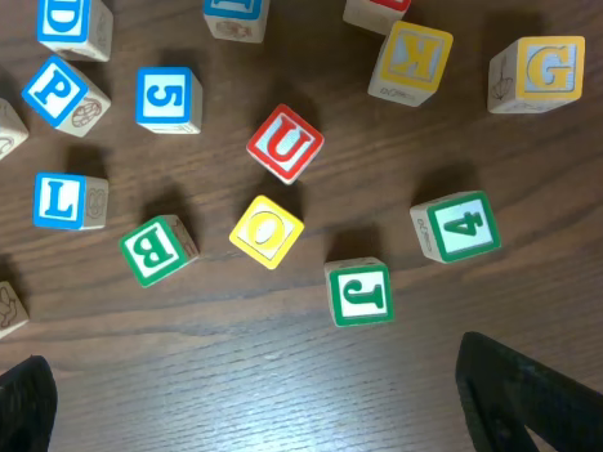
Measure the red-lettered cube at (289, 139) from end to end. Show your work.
Physical span ~ 3.1 cm
Edge pixels: (266, 168), (304, 121)
Span in pixels = sqrt((304 - 266)**2 + (168 - 121)**2) = 60 px
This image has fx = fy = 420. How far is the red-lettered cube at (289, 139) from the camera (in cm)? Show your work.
Distance from the camera = focal length * physical span / span in pixels = 420 * 3.1 / 60 = 21.7 cm
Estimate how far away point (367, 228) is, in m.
0.24
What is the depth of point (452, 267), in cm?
24.0
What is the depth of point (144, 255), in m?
0.23
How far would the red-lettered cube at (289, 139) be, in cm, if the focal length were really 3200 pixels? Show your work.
Distance from the camera = focal length * physical span / span in pixels = 3200 * 3.1 / 60 = 165.3 cm
